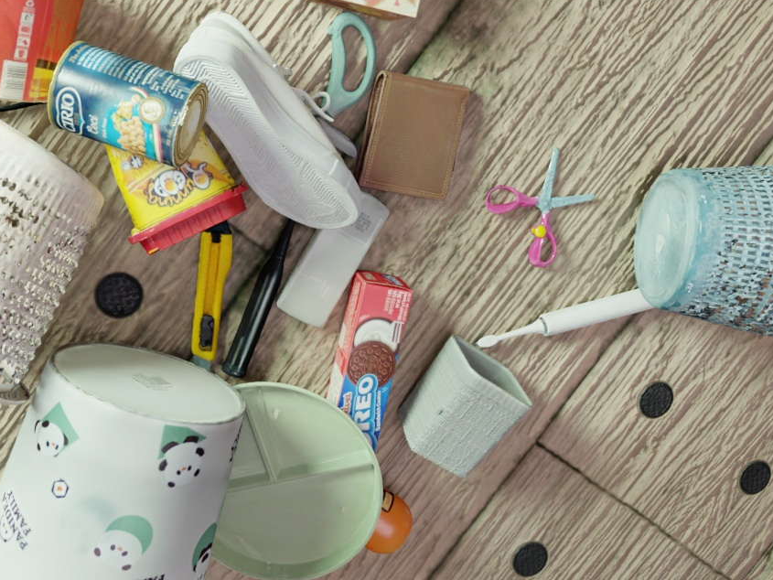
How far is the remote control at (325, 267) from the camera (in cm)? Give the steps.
Opposite edges: (369, 194), (296, 318)
True size across the view ≈ 15.1 cm
Size in pixels = √((369 − 296)² + (318 − 194)²) = 144 px
Focal length ≈ 840 px
Distance = focal length × true size ÷ size in pixels = 840 × 15.1 ÷ 144 = 88.1 cm
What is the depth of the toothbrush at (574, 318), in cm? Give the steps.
Opposite edges: (475, 343), (644, 298)
True size across the view ≈ 19.9 cm
Size in pixels = √((644 − 475)² + (343 − 298)²) = 175 px
Distance = focal length × true size ÷ size in pixels = 840 × 19.9 ÷ 175 = 95.5 cm
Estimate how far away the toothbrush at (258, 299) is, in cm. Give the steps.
Opposite edges: (292, 221), (231, 376)
True size across the view ≈ 17.1 cm
Size in pixels = √((292 − 231)² + (376 − 221)²) = 167 px
Distance = focal length × true size ÷ size in pixels = 840 × 17.1 ÷ 167 = 86.0 cm
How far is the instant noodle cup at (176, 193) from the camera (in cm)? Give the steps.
Opposite edges: (130, 216), (246, 186)
True size across the view ≈ 11.2 cm
Size in pixels = √((246 − 130)² + (216 − 186)²) = 120 px
Distance = focal length × true size ÷ size in pixels = 840 × 11.2 ÷ 120 = 78.4 cm
